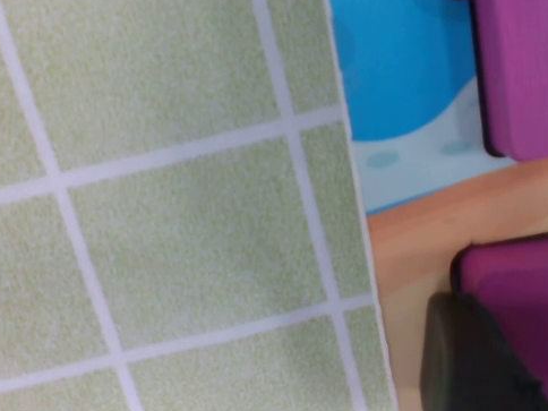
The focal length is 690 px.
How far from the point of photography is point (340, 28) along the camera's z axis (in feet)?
0.354

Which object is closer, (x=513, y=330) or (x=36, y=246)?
(x=513, y=330)

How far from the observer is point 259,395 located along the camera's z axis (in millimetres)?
152

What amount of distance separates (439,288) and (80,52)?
81 millimetres

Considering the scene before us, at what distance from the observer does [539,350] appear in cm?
11.3

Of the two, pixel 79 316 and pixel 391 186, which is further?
pixel 79 316

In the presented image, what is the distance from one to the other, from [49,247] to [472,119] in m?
0.090

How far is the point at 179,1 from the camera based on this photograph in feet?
0.435

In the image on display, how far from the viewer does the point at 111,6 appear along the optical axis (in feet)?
0.437

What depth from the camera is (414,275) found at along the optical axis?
0.120 metres

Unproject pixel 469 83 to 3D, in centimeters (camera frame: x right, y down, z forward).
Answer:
(3.1, -1.9, 10.9)

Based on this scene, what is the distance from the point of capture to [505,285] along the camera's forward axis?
0.360ft

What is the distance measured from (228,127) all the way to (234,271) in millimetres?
30

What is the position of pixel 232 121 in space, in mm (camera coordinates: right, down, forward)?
(-8, -17, 138)

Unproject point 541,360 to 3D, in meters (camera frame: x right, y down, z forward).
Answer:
(0.044, 0.026, 0.114)

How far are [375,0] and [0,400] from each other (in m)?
0.118

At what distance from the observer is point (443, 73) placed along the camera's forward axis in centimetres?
10.8

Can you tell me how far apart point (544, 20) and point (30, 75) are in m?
0.095

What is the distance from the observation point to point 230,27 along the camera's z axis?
0.437ft
